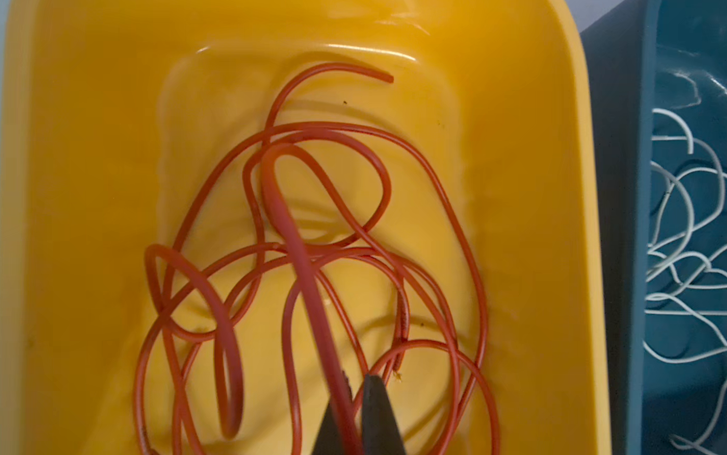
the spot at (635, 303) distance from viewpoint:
12.0 centimetres.
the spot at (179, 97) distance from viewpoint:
14.1 centimetres.
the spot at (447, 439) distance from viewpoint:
16.8 centimetres.
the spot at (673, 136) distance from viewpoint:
20.0 centimetres.
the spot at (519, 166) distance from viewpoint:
13.8 centimetres.
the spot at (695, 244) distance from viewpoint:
21.0 centimetres.
